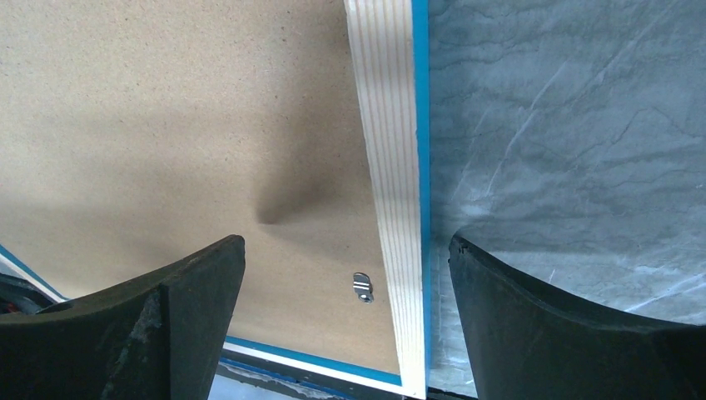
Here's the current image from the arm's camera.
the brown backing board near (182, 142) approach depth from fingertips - 0.028 metres
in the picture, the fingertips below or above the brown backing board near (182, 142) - below
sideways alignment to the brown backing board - left by 0.065 metres
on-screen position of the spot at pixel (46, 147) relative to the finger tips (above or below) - above
